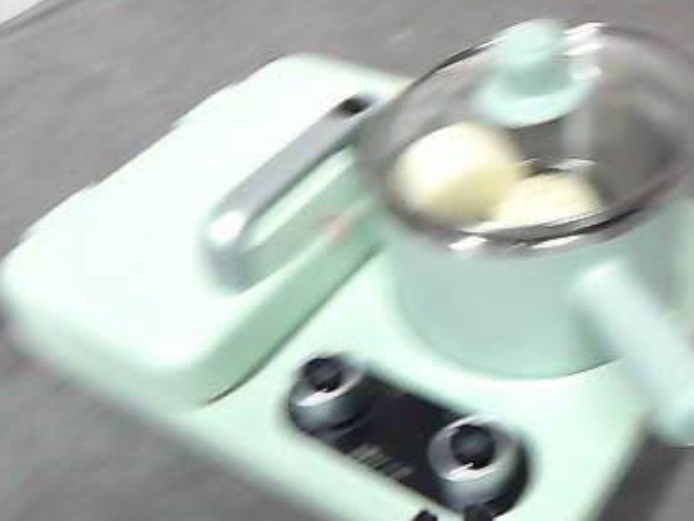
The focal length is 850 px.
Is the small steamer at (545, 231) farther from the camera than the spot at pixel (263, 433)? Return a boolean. false
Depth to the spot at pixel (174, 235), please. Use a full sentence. Seen from the camera, the spot at pixel (174, 235) lies at a depth of 48.2 cm.
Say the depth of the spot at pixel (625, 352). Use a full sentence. The image puts the spot at pixel (625, 352) at a depth of 32.2 cm.
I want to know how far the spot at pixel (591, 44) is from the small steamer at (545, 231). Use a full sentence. The 3D distance between the spot at pixel (591, 44) and the small steamer at (545, 231) comes to 11.0 cm.
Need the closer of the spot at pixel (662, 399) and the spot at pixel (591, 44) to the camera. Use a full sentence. From the camera's viewpoint, the closer of the spot at pixel (662, 399) and the spot at pixel (591, 44) is the spot at pixel (662, 399).
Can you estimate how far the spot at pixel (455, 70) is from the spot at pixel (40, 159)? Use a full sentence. Going straight from the spot at pixel (40, 159) to the spot at pixel (455, 70) covers 42.8 cm.
